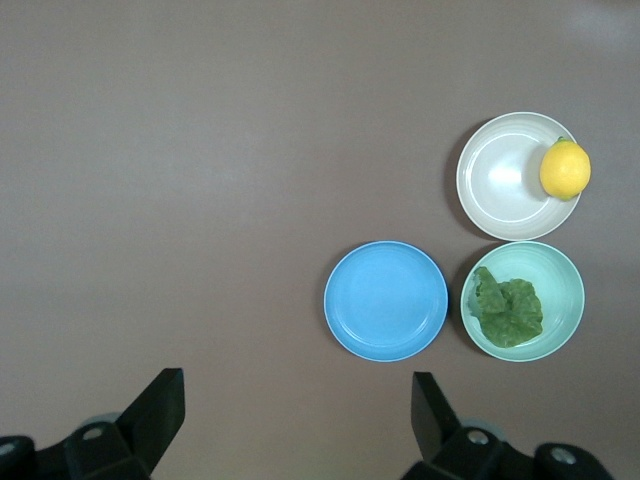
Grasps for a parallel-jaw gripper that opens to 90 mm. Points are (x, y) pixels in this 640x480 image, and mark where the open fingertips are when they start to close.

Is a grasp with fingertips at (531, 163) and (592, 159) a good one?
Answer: Yes

